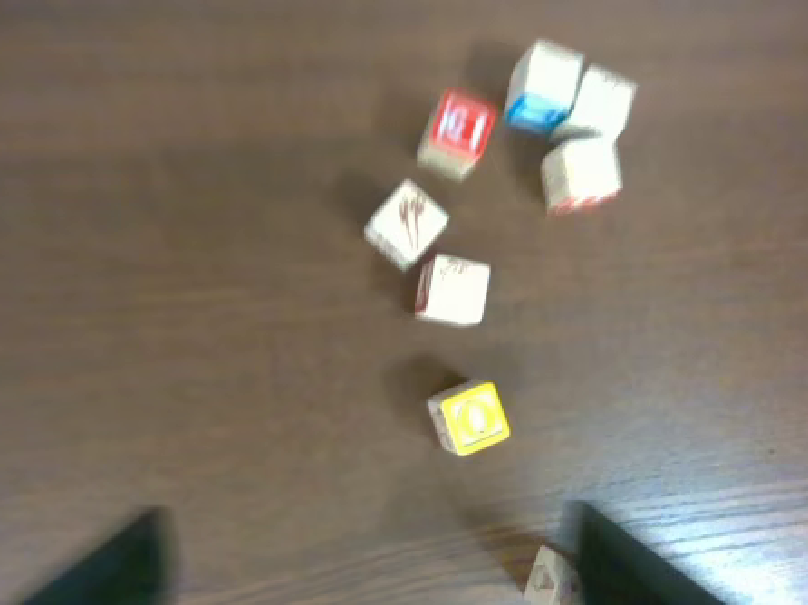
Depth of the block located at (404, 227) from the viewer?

Maybe 0.305 m.

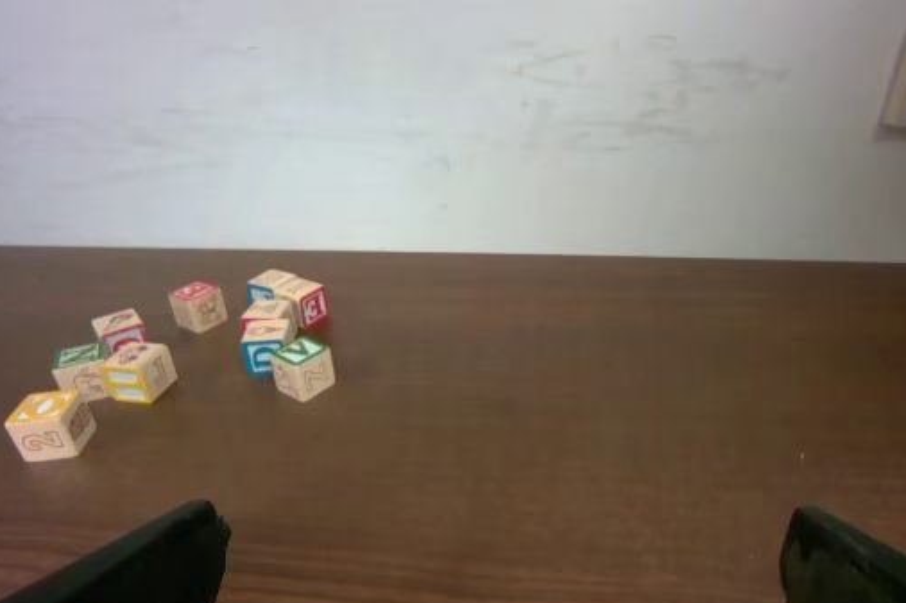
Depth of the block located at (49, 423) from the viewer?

Maybe 0.339 m.

